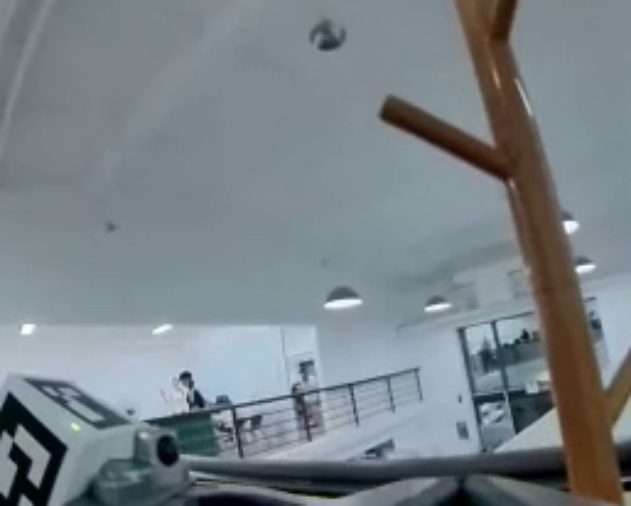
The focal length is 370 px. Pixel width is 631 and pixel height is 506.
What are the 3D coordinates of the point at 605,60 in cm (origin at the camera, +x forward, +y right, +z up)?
(253.6, 247.6, 192.2)

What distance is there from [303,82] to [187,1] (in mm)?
1119

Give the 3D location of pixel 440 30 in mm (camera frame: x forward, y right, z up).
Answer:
(2585, 840, 1755)

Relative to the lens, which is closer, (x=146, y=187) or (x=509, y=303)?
(x=146, y=187)

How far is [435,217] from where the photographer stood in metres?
5.42

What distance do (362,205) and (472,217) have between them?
179.4cm

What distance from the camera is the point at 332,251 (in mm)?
6480

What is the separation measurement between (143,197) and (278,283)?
2447 mm

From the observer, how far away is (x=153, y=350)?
24.717 ft

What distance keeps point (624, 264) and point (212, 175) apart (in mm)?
6400

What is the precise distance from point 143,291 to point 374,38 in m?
4.34

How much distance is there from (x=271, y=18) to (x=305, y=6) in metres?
0.26

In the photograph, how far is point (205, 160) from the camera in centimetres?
420.2

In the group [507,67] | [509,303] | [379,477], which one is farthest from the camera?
[509,303]

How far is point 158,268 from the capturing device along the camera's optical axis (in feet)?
17.95

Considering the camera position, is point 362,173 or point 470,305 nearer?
point 362,173

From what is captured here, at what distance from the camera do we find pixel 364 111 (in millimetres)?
3511

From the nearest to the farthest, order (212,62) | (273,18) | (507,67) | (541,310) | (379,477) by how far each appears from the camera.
1. (541,310)
2. (507,67)
3. (379,477)
4. (273,18)
5. (212,62)

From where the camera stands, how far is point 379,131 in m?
3.75

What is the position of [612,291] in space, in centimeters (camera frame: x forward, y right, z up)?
(495.0, 501.1, -59.8)

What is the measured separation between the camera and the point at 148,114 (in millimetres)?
3477

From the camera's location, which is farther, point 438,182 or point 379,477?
point 438,182

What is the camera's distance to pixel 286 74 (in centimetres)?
311.4
